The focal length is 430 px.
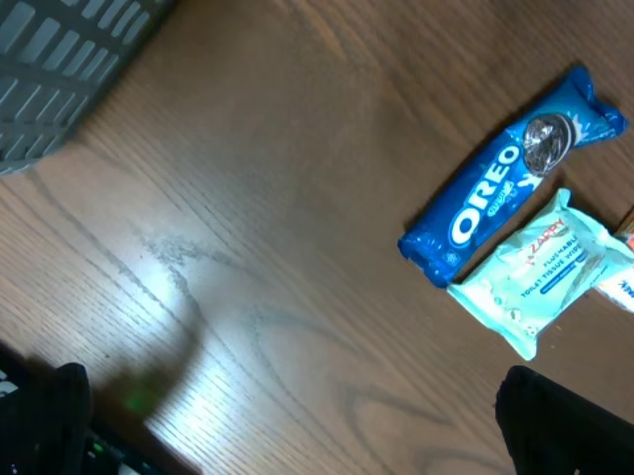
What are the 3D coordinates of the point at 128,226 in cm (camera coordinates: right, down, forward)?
(-16.1, -1.0, 35.7)

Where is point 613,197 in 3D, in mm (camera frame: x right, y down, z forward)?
(248, -34, 372)

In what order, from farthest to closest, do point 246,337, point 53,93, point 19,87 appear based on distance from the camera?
point 246,337, point 53,93, point 19,87

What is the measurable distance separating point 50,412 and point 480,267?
33.6 centimetres

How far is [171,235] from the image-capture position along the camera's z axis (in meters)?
0.360

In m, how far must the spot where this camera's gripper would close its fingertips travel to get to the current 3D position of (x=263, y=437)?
0.334

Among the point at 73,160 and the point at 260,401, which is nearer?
the point at 73,160

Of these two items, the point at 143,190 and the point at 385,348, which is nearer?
the point at 143,190

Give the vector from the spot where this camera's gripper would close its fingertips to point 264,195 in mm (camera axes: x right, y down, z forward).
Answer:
(-38, -69, 264)

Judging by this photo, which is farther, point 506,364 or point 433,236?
point 506,364

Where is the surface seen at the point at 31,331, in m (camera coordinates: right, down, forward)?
(-0.256, 0.085, 0.366)

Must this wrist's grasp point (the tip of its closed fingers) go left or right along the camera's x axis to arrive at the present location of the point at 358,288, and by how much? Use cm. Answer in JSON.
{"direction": "right", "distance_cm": 4.2}

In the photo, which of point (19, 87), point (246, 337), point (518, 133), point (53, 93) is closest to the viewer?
point (19, 87)

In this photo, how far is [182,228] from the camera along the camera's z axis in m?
0.359

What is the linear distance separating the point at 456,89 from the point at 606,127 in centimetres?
11.4

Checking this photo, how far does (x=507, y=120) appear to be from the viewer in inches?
14.13

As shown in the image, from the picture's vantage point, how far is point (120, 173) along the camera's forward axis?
350 mm

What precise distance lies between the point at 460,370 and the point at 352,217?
0.169 metres

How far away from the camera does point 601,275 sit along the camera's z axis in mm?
333

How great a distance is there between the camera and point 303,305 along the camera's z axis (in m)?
0.374

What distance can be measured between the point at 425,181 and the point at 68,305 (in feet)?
1.076

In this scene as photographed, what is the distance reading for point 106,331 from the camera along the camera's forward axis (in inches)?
14.53

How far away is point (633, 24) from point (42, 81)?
1.406ft

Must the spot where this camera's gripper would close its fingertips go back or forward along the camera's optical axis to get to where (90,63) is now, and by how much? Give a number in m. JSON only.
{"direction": "forward", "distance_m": 0.168}

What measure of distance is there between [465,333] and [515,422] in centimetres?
30.9

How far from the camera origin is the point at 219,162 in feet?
1.157

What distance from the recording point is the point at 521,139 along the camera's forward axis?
33.7 centimetres
